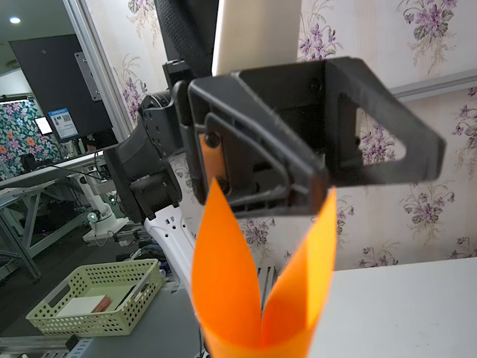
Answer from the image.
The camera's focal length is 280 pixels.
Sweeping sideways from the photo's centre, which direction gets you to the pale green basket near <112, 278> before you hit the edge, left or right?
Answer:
left
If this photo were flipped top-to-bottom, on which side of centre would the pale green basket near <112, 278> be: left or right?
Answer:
left
